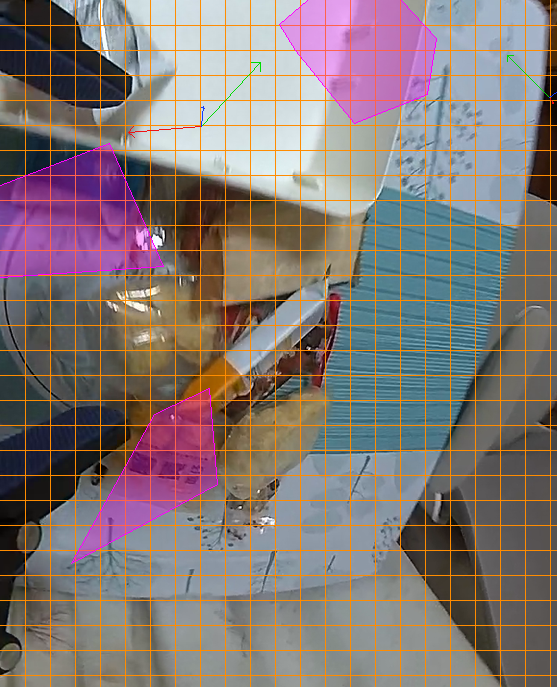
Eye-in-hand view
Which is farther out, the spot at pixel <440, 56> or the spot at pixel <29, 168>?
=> That would be the spot at pixel <440, 56>.
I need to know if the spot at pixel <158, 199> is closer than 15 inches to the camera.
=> Yes
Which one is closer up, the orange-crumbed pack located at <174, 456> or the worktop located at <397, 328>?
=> The orange-crumbed pack is in front.
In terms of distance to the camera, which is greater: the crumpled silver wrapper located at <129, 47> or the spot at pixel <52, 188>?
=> The spot at pixel <52, 188> is deeper.
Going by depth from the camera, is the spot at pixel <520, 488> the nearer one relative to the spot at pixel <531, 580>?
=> No
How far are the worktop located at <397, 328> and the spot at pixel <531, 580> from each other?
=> About 16.1 inches, straight-line.
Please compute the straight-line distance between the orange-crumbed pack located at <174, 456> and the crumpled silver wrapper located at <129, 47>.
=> Approximately 9.9 inches.
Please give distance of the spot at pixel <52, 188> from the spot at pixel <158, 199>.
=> The distance is about 2.6 inches.
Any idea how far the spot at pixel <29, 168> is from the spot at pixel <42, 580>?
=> I get 15.5 inches.
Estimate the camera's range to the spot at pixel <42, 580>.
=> The depth is 15.0 inches.
